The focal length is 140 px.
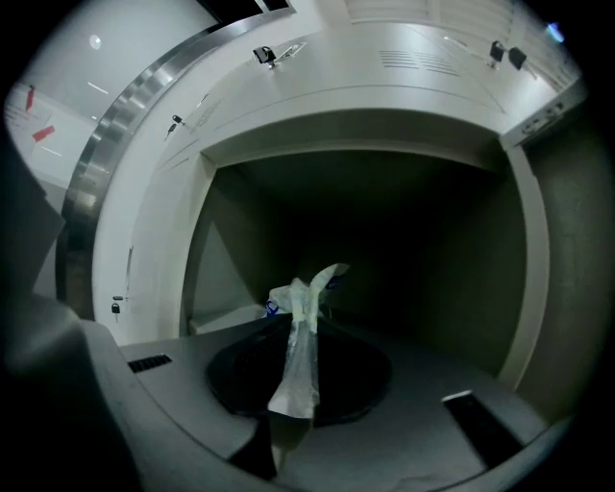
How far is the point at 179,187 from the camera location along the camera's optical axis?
126mm

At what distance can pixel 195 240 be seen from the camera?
0.162 metres

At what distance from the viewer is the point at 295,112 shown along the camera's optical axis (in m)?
0.078

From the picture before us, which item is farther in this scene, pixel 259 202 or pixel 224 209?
pixel 259 202

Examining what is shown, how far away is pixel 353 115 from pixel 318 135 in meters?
0.026

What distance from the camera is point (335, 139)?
8.2 centimetres

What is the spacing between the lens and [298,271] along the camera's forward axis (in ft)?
1.537

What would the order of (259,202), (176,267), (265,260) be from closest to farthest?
(176,267), (259,202), (265,260)

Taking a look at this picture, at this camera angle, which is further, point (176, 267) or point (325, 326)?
point (176, 267)

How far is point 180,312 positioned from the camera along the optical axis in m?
0.124

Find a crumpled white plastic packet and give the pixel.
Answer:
(303, 332)

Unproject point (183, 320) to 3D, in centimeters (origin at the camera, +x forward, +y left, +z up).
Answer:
(14.5, 16.3, -10.1)

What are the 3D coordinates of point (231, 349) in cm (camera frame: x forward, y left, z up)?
(5.1, 3.3, -4.6)

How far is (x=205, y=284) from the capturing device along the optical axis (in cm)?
18.4

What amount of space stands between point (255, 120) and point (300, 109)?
4.3 cm

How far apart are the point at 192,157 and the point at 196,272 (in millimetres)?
148

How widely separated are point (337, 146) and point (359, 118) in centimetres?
2.3

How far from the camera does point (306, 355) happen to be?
0.096m
